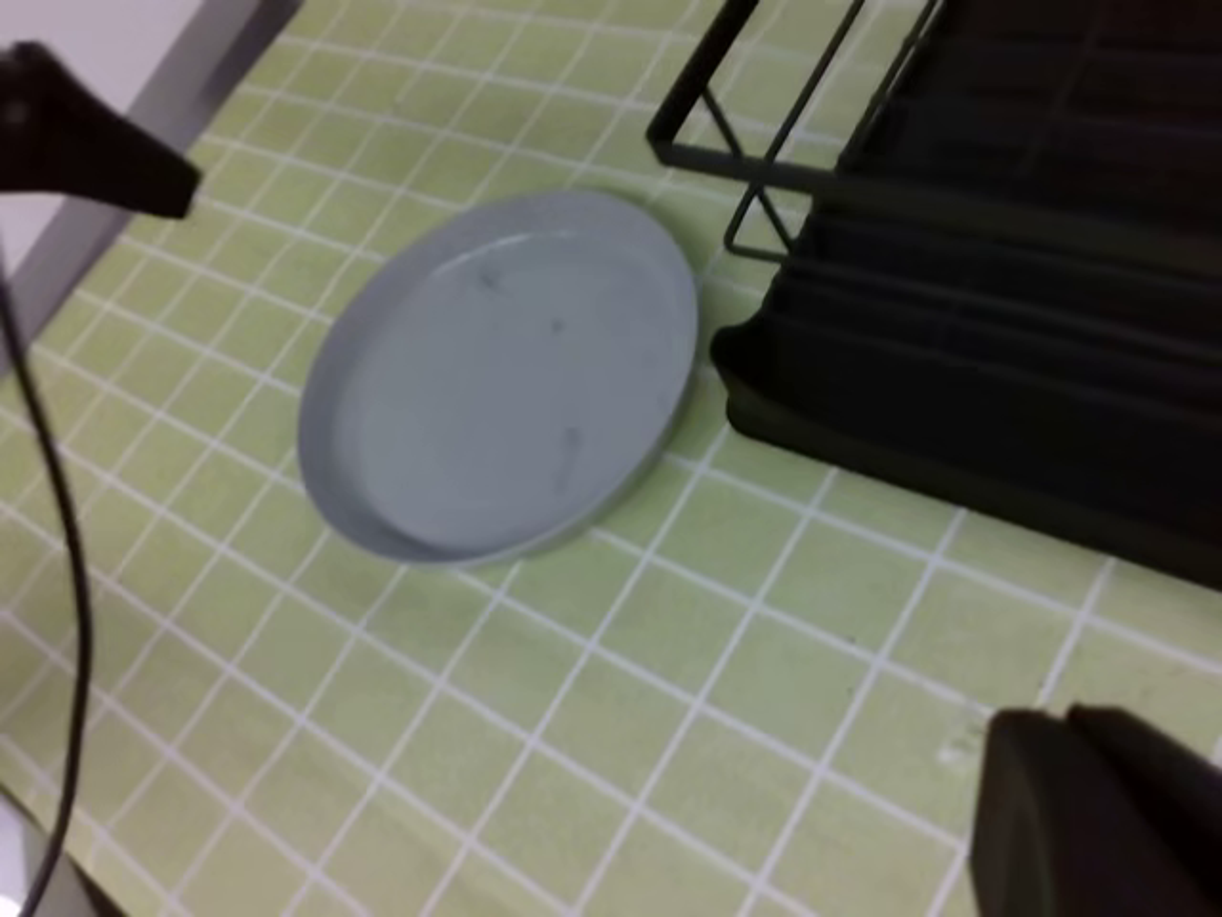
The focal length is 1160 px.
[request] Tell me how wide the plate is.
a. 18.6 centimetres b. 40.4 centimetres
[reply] a.
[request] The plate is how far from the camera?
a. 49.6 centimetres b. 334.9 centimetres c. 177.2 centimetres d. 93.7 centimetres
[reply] a.
